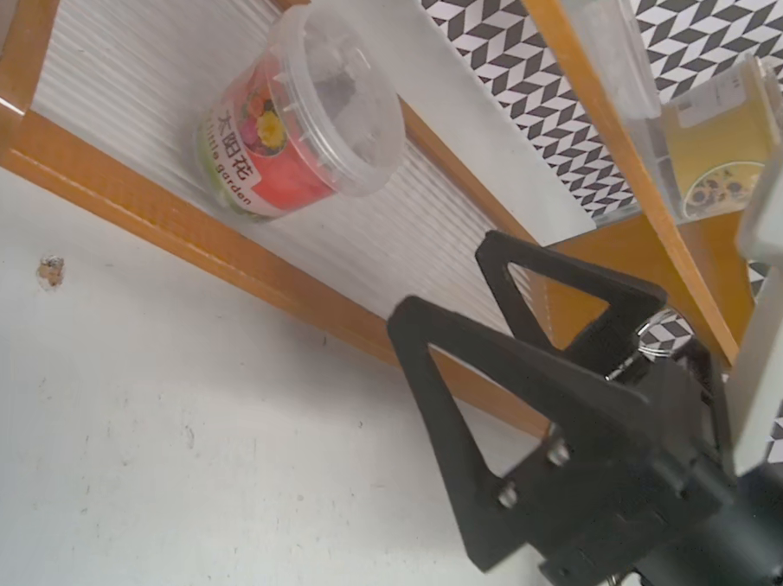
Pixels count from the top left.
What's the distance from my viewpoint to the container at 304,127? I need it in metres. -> It's roughly 0.205 m from the lens.
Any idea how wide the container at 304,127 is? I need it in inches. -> It measures about 2.7 in.
